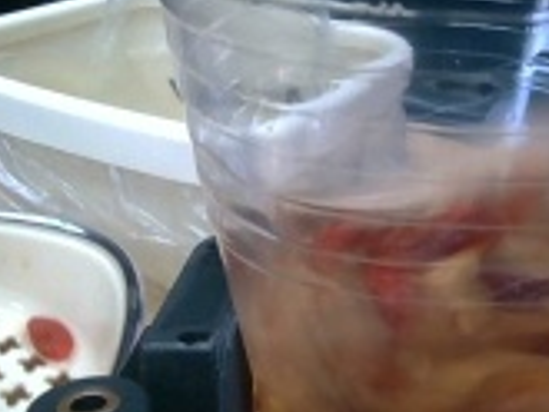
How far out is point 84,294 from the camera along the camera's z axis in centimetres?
19.9

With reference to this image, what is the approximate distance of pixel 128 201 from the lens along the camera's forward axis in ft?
0.767

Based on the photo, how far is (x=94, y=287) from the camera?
19.6cm

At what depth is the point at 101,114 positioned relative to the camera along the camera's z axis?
9.05 inches

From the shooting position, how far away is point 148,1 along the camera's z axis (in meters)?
0.375

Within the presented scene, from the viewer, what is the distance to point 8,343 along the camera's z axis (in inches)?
8.01

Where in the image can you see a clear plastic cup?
(434, 237)

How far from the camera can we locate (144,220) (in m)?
0.233

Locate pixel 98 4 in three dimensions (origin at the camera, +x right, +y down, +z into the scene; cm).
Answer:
(-8.2, -9.5, 35.7)

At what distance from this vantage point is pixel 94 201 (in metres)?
0.239
